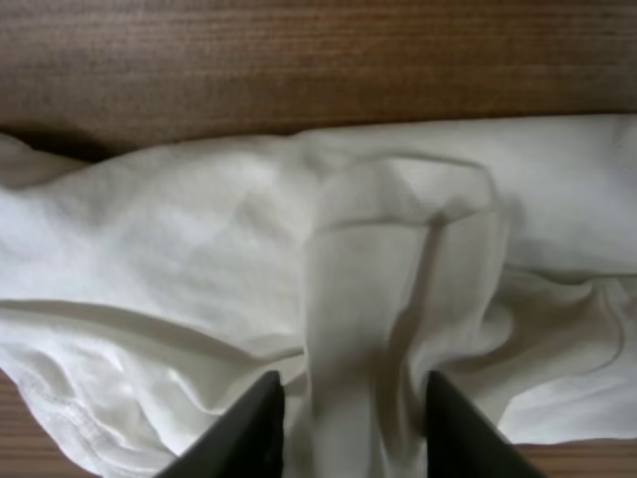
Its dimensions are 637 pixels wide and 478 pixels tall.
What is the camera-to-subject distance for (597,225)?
5.50 inches

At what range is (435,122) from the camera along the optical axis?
0.134 meters

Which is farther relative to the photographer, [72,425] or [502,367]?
[72,425]

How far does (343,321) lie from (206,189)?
0.189ft

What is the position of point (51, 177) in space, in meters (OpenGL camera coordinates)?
(-0.082, 0.019, -0.139)

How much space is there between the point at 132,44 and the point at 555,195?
141 mm

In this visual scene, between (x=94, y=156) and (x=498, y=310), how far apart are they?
0.147m

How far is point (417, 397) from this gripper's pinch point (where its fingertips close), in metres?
0.028

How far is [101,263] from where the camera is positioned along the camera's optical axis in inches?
5.56

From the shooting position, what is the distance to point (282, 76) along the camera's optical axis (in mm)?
135

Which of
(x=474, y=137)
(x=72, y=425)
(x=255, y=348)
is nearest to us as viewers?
(x=474, y=137)

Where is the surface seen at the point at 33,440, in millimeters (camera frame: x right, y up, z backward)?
(-143, -102, -230)

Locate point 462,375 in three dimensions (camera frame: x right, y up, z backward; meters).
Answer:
(0.048, -0.045, -0.139)

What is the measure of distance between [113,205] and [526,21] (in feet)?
0.440

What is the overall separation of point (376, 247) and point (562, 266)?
7.5 cm

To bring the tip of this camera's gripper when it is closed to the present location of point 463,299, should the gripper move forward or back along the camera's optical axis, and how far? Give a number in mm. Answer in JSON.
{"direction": "forward", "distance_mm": 35}

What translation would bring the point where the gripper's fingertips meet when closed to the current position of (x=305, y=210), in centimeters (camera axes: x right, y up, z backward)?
(-1.1, 4.3, -3.8)

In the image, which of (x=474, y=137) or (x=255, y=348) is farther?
(x=255, y=348)

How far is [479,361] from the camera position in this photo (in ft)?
0.459

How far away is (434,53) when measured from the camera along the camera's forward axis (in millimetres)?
127

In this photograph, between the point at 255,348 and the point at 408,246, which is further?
the point at 255,348

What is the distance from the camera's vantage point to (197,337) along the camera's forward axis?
15.1 cm

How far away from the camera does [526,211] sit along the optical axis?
0.139 metres

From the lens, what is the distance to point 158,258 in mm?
141

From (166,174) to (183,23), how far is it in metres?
0.045

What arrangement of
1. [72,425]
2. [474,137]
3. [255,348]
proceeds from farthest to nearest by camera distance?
[72,425] > [255,348] > [474,137]

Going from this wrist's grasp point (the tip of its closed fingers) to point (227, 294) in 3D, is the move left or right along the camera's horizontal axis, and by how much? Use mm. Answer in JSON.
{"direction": "left", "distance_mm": 37}
